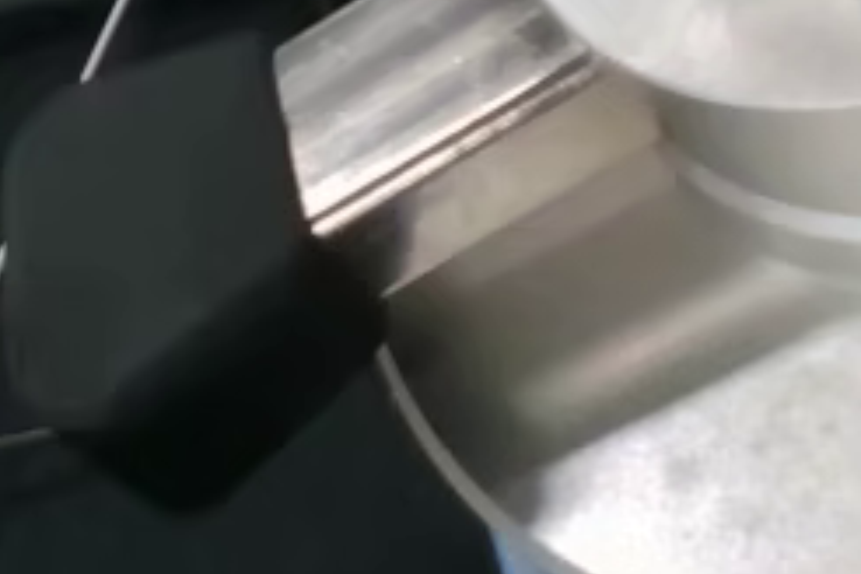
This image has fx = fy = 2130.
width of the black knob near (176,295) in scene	3.1 cm.
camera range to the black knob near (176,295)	18.8 cm.
